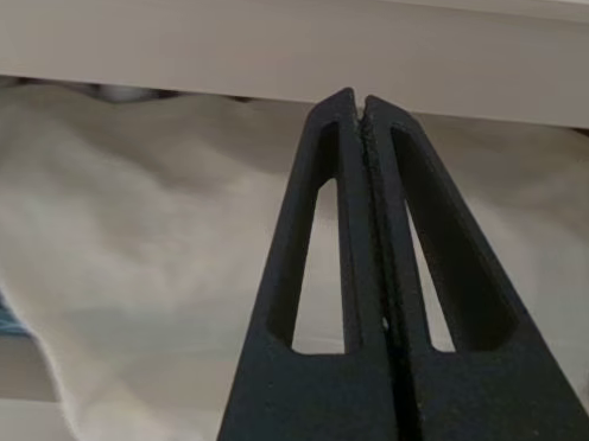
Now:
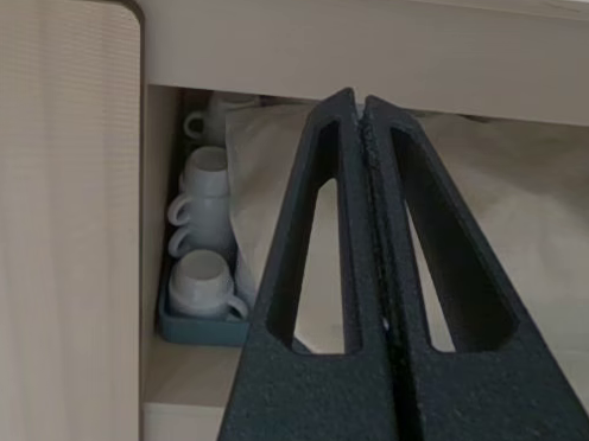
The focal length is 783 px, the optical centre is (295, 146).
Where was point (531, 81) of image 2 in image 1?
[147, 46]
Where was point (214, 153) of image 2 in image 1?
out of view
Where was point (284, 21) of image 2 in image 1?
out of view
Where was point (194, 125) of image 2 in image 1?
out of view
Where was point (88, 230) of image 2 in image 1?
out of view
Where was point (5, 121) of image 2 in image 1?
out of view
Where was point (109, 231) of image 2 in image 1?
out of view
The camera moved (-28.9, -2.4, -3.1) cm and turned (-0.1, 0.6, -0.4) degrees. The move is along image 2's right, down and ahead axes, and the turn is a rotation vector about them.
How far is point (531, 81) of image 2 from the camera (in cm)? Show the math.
Same point in image 1: (147, 46)
Lens distortion: small
Without the rotation = (147, 46) rotated by (0.1, -0.6, 0.4) degrees = (139, 43)
Disparity in x = 139 - 531 = -392 px
Pixels from centre = 139 - 295 = -156 px
Depth = (focal length * move right - pixels from centre * move ahead) / disparity = (783 * (-28.9) - (-156) * (-3.1)) / (-392) = (-22628.7 - 483.6) / (-392) = -23112.3 / (-392) = 59.0 cm
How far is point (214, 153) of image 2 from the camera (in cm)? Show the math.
Same point in image 1: out of view, so can't triangulate
Depth by eye: about 88.0 cm
